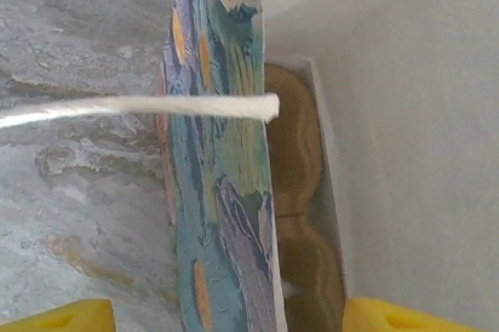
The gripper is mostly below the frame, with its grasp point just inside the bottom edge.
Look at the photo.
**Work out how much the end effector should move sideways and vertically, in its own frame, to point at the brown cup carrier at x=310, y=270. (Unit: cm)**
right by 6.0; down by 15.5

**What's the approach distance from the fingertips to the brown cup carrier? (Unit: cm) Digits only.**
20.1

